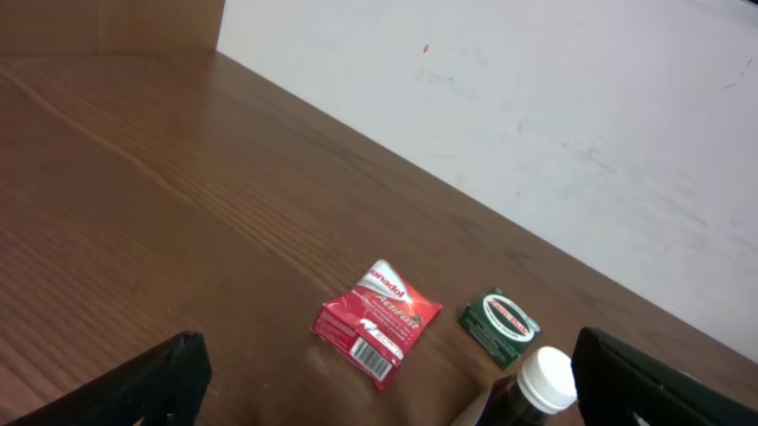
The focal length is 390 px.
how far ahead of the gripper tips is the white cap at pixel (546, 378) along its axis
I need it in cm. 7.3 cm
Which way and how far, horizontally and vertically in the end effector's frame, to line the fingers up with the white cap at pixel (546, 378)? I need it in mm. 88 mm right, 95 mm down
